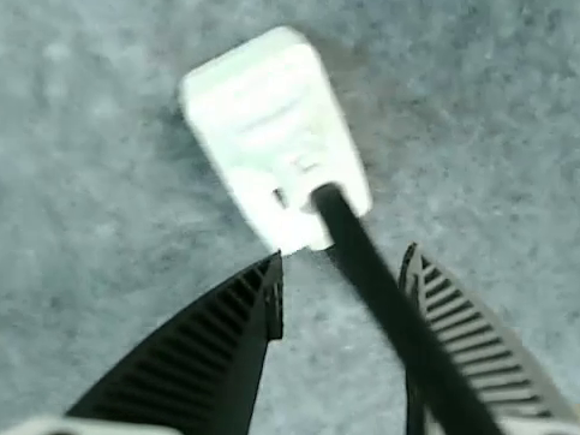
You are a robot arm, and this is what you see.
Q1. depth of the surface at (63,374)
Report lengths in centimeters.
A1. Roughly 18.0 cm from the viewpoint.

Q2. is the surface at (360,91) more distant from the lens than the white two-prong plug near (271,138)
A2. Yes.

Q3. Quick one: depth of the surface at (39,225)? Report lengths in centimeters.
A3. The depth is 14.6 cm.

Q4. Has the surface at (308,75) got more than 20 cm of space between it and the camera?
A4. No.

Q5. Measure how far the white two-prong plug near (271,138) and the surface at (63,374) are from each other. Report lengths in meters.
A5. Estimated: 0.116 m.

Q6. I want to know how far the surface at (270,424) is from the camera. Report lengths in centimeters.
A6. I'd estimate 20.9 cm.

